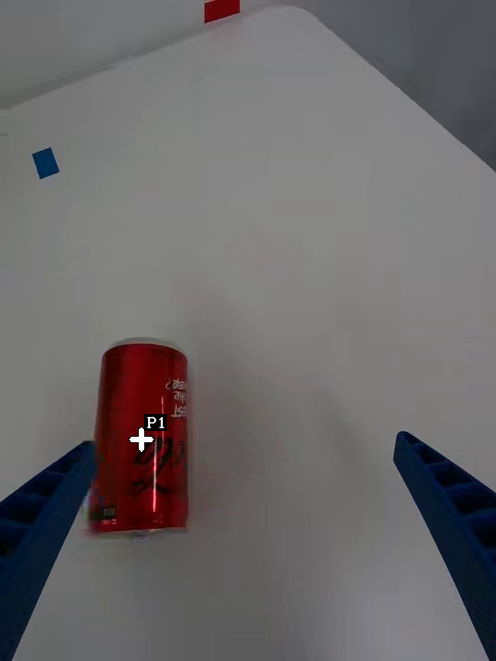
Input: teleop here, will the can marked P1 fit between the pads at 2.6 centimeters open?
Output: no
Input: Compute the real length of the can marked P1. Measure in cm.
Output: around 10.0 centimeters
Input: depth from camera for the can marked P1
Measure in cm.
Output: around 21.1 centimeters
